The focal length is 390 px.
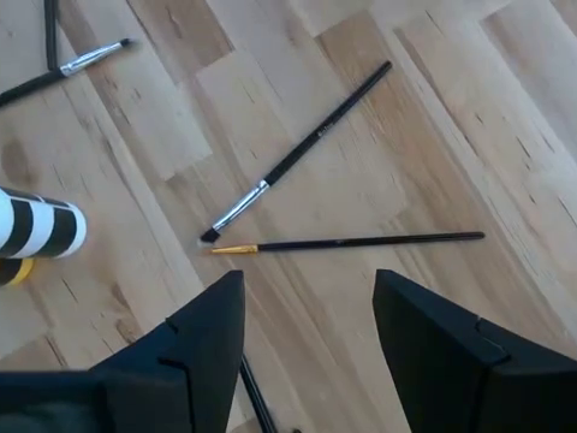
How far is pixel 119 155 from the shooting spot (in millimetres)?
234

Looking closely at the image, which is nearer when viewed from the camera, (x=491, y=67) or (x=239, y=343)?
(x=239, y=343)

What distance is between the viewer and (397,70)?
236 mm

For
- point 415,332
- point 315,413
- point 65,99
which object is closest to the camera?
point 415,332

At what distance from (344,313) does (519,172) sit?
131 mm

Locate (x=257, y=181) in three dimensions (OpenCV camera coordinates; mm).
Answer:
(-18, -21, 230)

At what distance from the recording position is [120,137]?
23.5cm

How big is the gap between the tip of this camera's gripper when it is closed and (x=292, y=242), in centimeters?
11.6

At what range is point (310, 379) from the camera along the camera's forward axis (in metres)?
0.218

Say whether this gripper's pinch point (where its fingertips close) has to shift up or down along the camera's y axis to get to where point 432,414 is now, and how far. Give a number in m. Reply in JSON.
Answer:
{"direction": "down", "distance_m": 0.018}

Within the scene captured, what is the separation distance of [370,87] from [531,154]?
4.01 inches

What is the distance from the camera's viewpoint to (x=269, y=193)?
0.753ft

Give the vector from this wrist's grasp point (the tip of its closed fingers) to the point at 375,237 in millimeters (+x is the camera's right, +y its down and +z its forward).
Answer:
(43, -7, 115)

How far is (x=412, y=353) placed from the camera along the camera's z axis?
0.080 m

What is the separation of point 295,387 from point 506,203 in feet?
0.529

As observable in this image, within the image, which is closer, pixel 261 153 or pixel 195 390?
pixel 195 390

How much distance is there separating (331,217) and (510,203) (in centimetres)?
10.4

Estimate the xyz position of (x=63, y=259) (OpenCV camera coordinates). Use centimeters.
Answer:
(-13.6, 2.6, 22.8)

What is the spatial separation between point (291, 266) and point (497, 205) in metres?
0.124

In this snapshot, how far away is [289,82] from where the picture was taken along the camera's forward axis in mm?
236

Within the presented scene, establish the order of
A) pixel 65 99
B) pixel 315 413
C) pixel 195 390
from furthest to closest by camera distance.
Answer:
pixel 65 99 → pixel 315 413 → pixel 195 390

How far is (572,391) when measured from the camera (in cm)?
4.4

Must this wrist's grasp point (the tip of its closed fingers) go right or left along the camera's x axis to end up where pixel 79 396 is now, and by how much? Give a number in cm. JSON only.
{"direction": "left", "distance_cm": 2.5}

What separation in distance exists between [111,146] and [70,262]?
0.246ft

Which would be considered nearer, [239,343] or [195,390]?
[195,390]

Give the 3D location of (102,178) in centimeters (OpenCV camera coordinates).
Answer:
(-11.4, -2.3, 23.2)

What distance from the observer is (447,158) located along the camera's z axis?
230 mm
